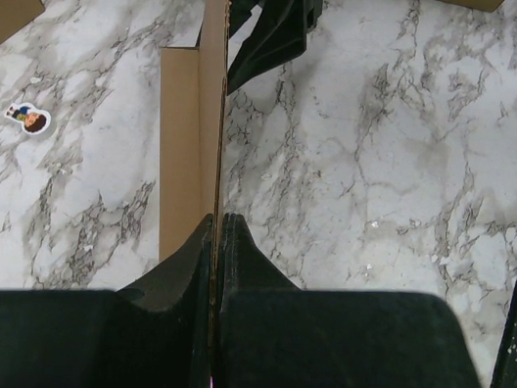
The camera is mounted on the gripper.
Q1. Test: the small sticker at <34, 121> width greater than 50 mm?
A1. No

Q2. Report the depth value at the small sticker at <34, 121>. Tell me briefly.
A2. It's roughly 400 mm from the lens.

